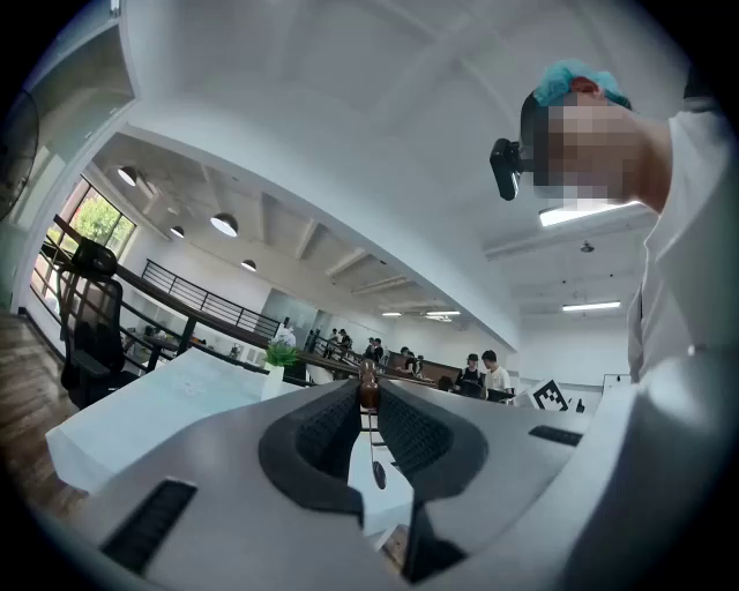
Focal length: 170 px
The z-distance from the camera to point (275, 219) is 4243 mm.
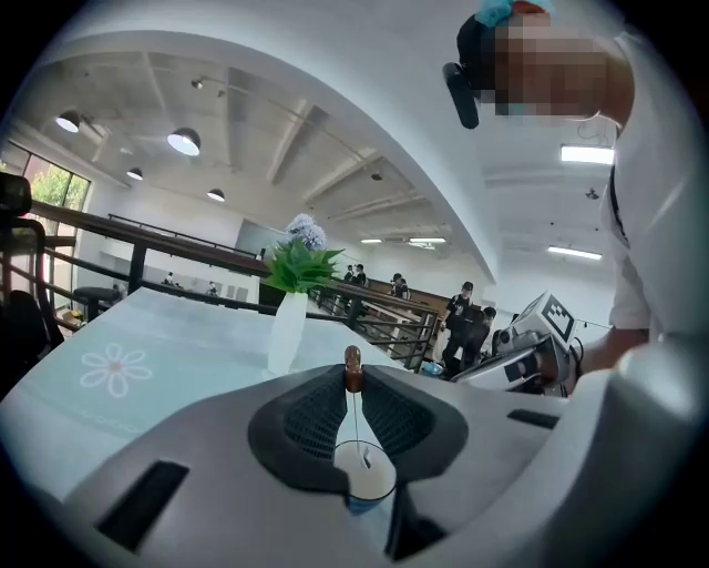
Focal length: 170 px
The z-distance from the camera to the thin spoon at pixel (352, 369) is 103 mm.
